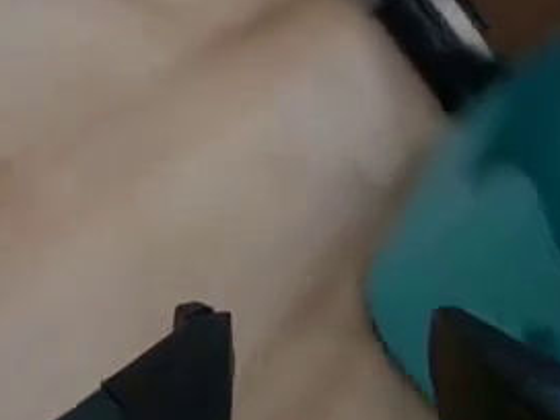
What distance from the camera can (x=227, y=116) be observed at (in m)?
0.378

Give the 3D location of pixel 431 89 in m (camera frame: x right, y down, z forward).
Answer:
(0.134, -0.106, 0.592)

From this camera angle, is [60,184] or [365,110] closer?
[60,184]

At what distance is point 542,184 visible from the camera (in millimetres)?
538

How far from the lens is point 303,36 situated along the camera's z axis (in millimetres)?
476

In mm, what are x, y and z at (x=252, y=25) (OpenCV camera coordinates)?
(-18, -120, 437)

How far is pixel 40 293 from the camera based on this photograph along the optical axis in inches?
10.01

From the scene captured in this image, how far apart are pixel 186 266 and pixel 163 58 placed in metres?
0.121

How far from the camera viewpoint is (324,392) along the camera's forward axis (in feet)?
1.119

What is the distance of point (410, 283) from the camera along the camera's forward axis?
1.147 ft

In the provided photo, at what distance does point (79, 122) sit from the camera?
0.990 ft

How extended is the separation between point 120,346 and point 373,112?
0.299 m

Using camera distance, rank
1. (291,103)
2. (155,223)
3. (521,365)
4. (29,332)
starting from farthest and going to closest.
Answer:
1. (291,103)
2. (155,223)
3. (29,332)
4. (521,365)

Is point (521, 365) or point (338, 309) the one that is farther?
point (338, 309)

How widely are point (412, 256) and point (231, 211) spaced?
0.323 ft

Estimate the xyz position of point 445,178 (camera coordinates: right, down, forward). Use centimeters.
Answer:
(9.9, -1.9, 40.1)

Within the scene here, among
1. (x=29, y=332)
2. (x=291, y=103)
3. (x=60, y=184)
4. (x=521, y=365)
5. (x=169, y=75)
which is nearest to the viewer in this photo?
(x=521, y=365)

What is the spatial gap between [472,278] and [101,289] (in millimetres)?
172

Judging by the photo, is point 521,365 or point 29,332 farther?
point 29,332

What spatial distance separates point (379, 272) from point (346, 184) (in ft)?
0.269

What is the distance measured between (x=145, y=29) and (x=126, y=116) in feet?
0.207

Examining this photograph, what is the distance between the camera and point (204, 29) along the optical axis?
398 mm

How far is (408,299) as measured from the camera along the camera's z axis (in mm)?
350
